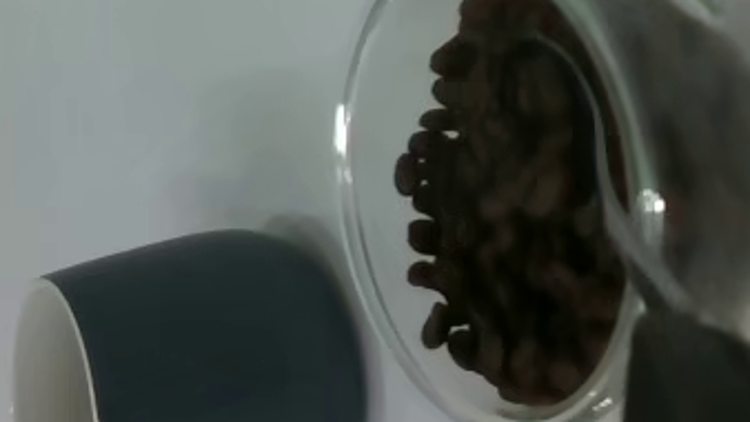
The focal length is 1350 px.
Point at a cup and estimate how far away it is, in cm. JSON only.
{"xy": [191, 383], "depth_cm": 38.0}
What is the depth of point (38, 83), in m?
0.67
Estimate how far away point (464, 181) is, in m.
0.25
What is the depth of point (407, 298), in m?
0.27
